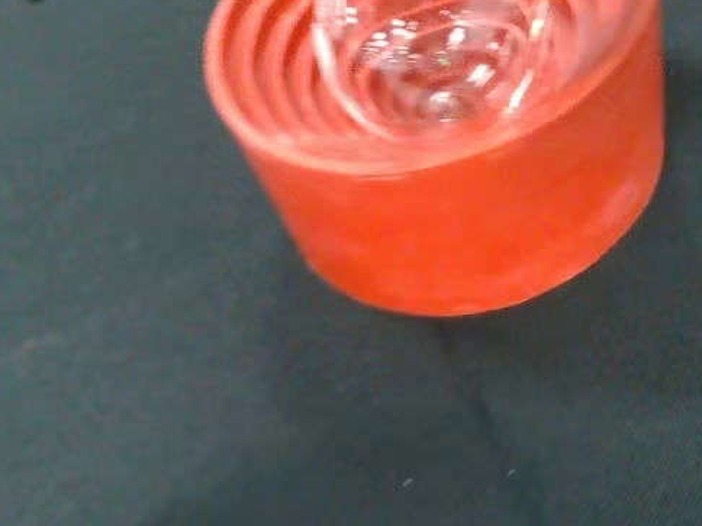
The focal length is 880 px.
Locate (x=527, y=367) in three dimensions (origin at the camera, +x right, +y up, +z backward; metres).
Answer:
(0.037, -0.022, -0.184)

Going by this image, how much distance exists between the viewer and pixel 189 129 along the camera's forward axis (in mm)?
262

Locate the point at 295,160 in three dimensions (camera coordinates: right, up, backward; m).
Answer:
(-0.011, 0.020, -0.169)

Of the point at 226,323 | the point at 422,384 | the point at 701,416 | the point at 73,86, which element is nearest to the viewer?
the point at 701,416

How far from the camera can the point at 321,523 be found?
0.18 metres

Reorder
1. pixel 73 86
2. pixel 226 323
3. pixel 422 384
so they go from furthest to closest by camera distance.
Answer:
pixel 73 86, pixel 226 323, pixel 422 384

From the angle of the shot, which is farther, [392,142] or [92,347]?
[92,347]

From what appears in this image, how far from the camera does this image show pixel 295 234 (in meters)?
0.20

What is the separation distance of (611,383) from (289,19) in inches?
4.25

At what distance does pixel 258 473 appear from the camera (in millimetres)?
189

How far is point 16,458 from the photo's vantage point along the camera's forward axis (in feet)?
0.69

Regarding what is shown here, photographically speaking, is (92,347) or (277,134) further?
(92,347)

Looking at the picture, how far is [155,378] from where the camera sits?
0.21 m

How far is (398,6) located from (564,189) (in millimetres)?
51

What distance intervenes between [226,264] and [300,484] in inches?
2.59

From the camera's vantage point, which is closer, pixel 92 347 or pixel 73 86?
pixel 92 347

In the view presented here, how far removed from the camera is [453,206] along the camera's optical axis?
0.17m

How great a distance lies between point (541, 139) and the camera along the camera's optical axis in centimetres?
15.9

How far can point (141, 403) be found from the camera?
0.21m

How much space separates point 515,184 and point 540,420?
1.91 inches

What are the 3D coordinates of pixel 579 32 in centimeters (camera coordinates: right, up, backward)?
(4.5, 4.6, -17.6)

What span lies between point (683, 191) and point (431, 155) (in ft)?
0.24

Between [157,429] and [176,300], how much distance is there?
0.04 m
